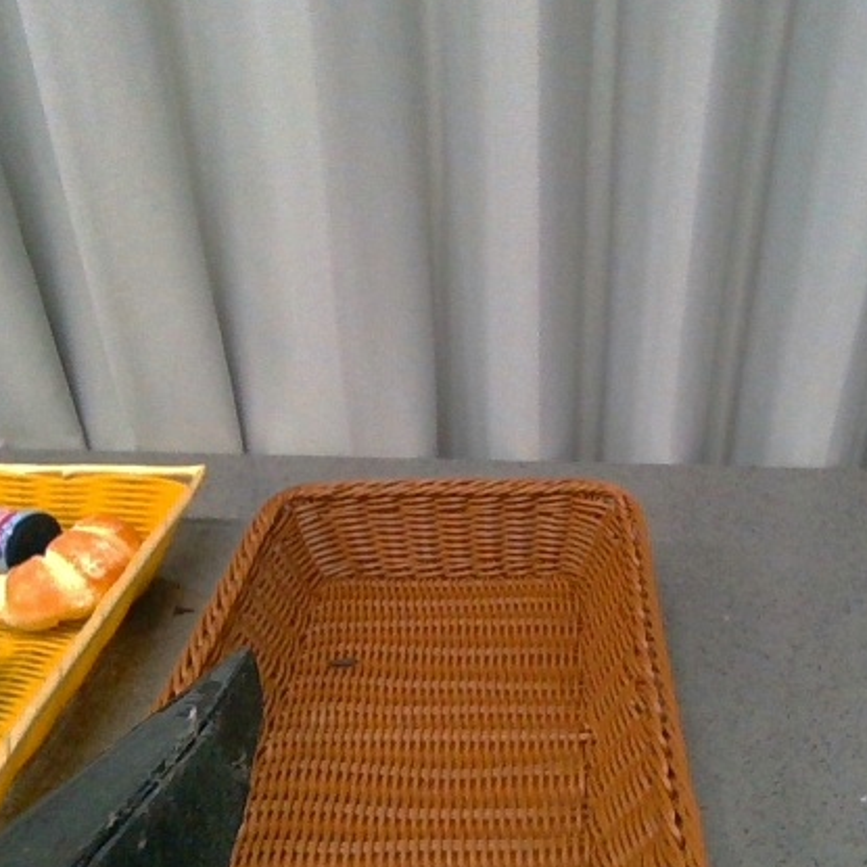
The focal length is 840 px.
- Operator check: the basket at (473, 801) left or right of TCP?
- From what I can see, left.
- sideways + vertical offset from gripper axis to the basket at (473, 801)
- Move the gripper 31 millimetres left and 267 millimetres down.
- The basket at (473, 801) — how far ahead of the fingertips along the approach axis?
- The basket at (473, 801): 196 millimetres.
